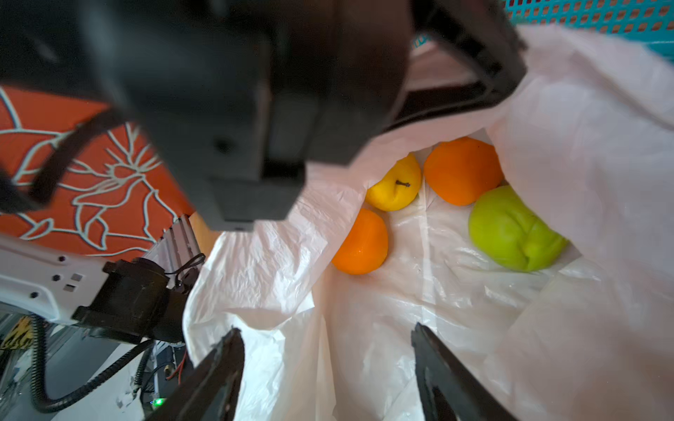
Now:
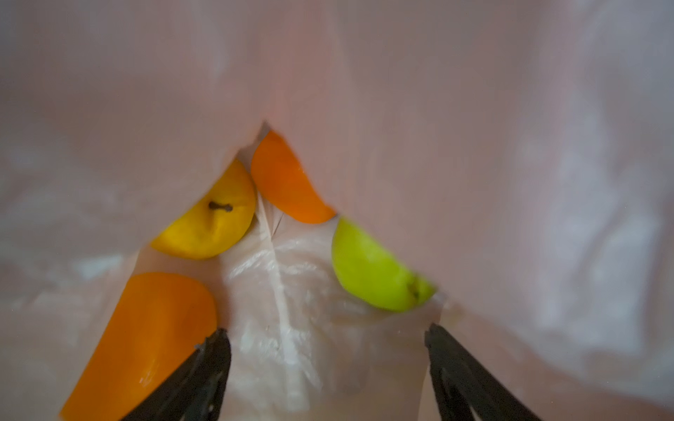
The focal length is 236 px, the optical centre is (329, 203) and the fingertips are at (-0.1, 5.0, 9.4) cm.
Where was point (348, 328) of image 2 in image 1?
[470, 272]
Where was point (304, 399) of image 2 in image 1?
[433, 299]
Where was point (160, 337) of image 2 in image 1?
[368, 236]
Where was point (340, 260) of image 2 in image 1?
[473, 230]
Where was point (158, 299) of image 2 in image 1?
[368, 218]
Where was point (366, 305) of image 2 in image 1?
[487, 262]
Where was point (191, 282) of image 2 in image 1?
[379, 220]
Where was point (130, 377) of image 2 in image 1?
[356, 247]
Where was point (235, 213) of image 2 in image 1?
[409, 189]
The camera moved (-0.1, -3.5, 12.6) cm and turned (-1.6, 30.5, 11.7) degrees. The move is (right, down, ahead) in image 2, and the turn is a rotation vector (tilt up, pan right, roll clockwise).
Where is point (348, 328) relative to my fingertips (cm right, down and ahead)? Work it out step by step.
Match in image 1: (470, 272)
Lens distortion: small
Corrected for the turn = (470, 272) rotated by (1.6, -30.5, -11.7) degrees = (339, 241)
Shift in y = 241 - 328 = -87 px
Pixels from centre = 241 - 203 = 38 px
Depth = (focal length · move down - pixels from centre · move ahead) / shift = (236 · (-3.5) - 38 · 12.6) / (-87) = (-826 - 478.8) / (-87) = -1304.8 / (-87) = 15.0 cm
Right of the camera ≈ 1.2 cm
Down from the camera ≈ 7.4 cm
From the fingertips = (right, down, depth) - fingertips = (1.2, 7.4, 15.0) - (-0.1, 5.0, 9.4) = (1.3, 2.4, 5.6) cm
Between the fingers? no
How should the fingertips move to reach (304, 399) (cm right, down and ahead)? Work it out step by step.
Match in image 1: (433, 299)
Lens distortion: small
Corrected for the turn = (433, 299) rotated by (1.6, -30.5, -11.7) degrees = (316, 274)
Shift in y = 274 - 399 = -125 px
Pixels from centre = 274 - 203 = 71 px
Depth = (focal length · move down - pixels from centre · move ahead) / shift = (236 · (-3.5) - 71 · 12.6) / (-125) = (-826 - 894.6) / (-125) = -1720.6 / (-125) = 13.8 cm
Right of the camera ≈ -1.4 cm
Down from the camera ≈ 10.8 cm
From the fingertips = (right, down, depth) - fingertips = (-1.4, 10.8, 13.8) - (-0.1, 5.0, 9.4) = (-1.3, 5.8, 4.4) cm
Between the fingers? no
